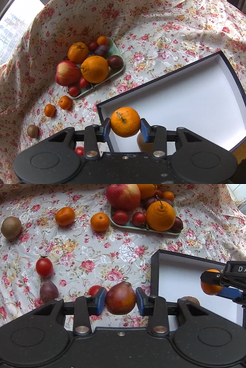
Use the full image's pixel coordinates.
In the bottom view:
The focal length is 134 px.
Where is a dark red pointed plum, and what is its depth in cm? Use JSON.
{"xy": [120, 298], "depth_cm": 11.8}
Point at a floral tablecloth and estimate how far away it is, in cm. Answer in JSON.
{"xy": [88, 250], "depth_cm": 25.8}
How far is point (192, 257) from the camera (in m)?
0.257
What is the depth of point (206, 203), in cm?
39.0
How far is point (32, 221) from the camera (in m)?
0.251
